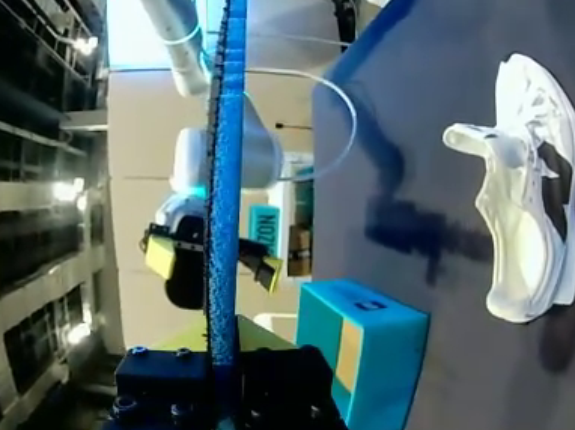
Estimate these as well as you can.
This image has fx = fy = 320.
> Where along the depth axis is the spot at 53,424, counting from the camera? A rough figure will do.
approx. 14 feet
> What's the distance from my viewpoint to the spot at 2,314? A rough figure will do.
approx. 11 feet
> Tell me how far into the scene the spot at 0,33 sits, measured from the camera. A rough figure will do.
approx. 9 feet
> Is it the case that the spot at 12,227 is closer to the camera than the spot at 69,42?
yes
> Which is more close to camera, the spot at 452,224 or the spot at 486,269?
the spot at 486,269
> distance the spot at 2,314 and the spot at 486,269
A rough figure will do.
approx. 19 feet
